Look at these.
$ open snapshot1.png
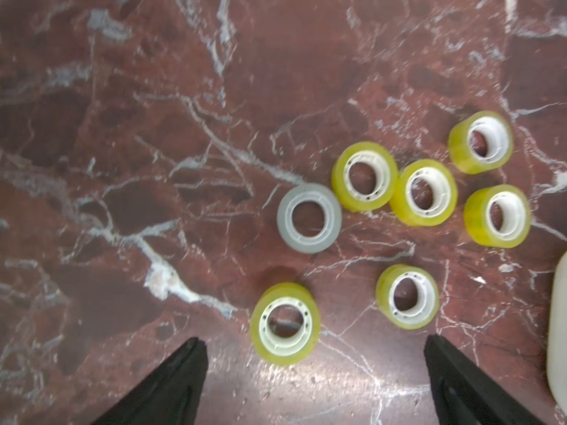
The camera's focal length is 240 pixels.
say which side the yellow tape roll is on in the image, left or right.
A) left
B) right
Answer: B)
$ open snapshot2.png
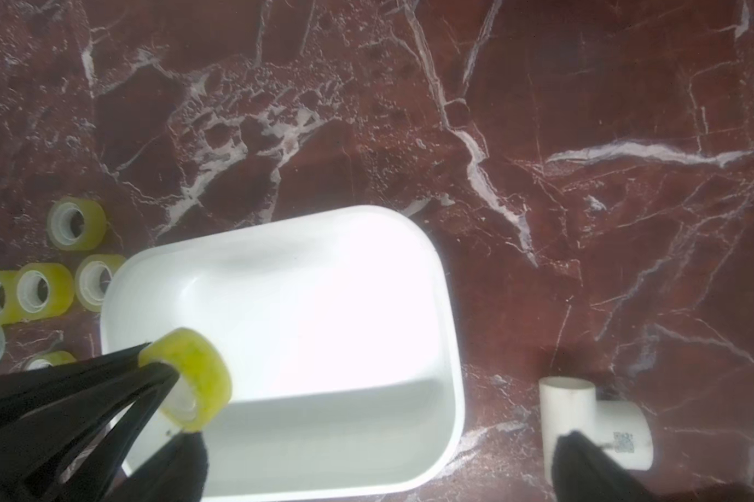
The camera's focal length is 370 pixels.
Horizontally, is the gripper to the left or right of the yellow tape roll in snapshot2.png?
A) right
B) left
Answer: A)
